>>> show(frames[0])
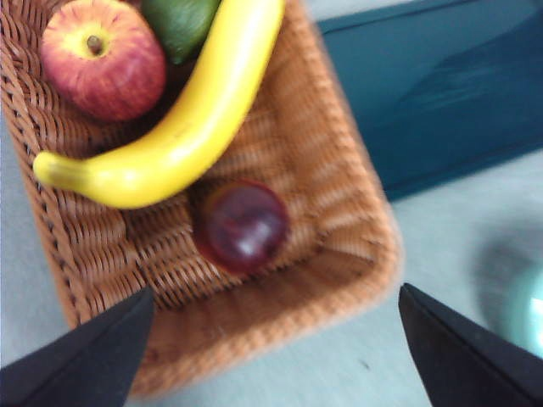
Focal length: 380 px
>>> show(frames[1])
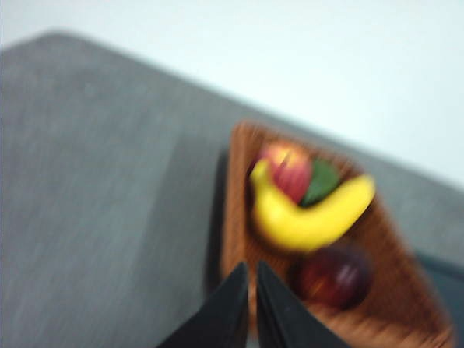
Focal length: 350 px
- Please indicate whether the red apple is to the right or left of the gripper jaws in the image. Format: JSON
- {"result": "right"}
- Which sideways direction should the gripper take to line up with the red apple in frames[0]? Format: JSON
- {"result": "left"}
